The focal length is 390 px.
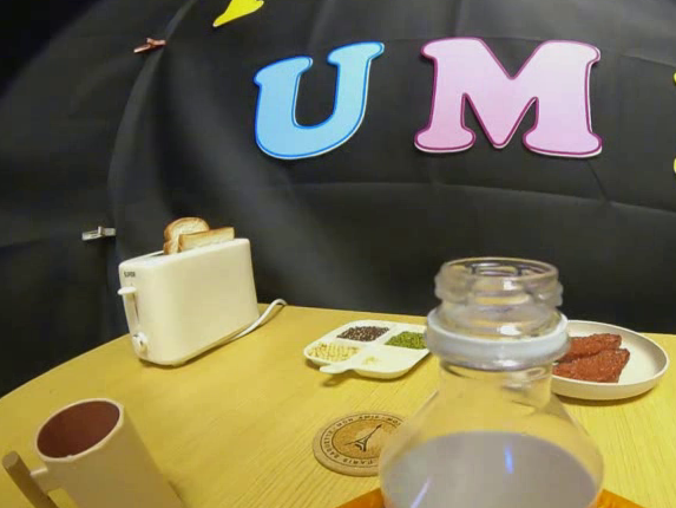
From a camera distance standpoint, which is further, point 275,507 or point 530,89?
point 530,89

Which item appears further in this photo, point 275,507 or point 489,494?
point 275,507

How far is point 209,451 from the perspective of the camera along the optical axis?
0.286m

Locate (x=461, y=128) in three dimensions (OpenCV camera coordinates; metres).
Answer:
(0.206, -0.277, 0.672)

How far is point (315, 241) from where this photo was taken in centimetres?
80.9

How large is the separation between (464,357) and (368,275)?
2.264ft

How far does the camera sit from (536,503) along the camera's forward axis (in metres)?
0.061

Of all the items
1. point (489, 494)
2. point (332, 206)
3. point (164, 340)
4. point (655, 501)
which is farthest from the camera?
point (332, 206)

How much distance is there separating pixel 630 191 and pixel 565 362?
0.424m

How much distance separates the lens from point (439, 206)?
2.285 feet

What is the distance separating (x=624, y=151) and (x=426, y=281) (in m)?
0.473

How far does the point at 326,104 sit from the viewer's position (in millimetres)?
788

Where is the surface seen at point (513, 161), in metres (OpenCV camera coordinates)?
(0.297, -0.204, 0.635)

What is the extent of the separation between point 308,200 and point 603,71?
656mm

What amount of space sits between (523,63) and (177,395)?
83.1cm

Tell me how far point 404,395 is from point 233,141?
0.798m

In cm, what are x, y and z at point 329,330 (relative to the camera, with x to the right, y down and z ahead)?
(-1.5, 13.4, 60.4)

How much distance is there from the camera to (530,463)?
67 millimetres

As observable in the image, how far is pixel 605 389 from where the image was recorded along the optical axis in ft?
0.874

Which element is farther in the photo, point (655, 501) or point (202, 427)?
point (202, 427)

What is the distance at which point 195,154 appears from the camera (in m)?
0.951

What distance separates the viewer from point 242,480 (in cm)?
23.8

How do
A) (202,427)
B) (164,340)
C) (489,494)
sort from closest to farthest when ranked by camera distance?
1. (489,494)
2. (202,427)
3. (164,340)
